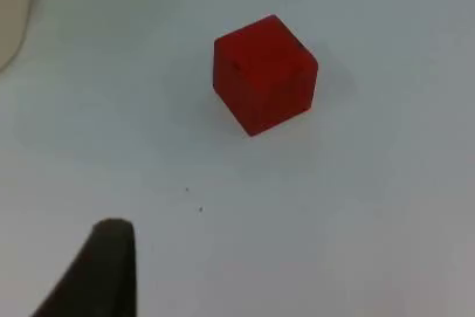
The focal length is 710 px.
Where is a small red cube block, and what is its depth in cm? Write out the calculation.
Location: (263, 74)
Edges: (242, 27), (287, 120)
Size in the image = √((287 − 242)² + (120 − 27)²) = 103 px
Actual size ≈ 7.0 cm
Distance from the camera = focal length × actual size ÷ size in the image = 710 × 7.0 ÷ 103 = 48.3 cm
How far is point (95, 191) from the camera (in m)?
0.456
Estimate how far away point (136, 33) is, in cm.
54.5
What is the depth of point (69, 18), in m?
0.558
